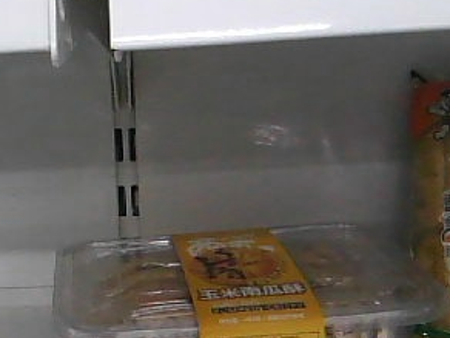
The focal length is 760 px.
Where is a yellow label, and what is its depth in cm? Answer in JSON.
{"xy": [262, 321], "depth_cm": 44.1}
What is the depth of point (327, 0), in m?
0.224
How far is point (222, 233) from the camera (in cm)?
56.7
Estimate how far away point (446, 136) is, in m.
0.563
